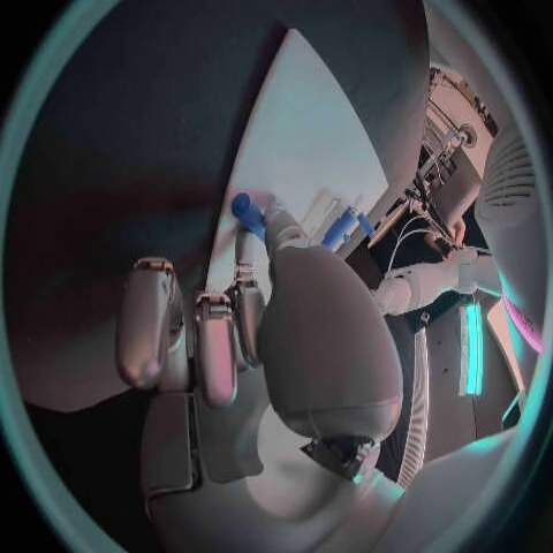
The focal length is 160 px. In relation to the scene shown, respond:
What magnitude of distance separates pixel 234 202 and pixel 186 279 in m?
0.075

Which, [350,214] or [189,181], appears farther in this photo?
[350,214]

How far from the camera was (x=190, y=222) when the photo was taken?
3.70 inches

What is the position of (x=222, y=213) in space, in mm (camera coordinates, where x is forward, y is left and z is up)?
(101, 35, 35)

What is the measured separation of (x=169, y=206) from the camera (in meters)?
0.076

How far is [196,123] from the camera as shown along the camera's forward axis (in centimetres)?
5.5

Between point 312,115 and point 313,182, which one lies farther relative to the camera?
point 313,182

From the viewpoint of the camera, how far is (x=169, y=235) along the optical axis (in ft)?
0.294

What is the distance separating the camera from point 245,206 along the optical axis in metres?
0.100

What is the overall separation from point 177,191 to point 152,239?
0.032 metres

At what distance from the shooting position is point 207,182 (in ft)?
0.268

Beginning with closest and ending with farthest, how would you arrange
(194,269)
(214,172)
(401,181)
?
(214,172)
(194,269)
(401,181)

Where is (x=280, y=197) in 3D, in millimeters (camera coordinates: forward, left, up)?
(125, -6, 53)

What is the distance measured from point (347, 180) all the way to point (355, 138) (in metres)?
0.052

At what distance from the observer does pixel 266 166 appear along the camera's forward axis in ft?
0.308

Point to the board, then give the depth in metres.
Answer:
(301,116), 0.078 metres

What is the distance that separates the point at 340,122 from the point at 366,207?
26.4 cm

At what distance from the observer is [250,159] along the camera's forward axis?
8.4 cm
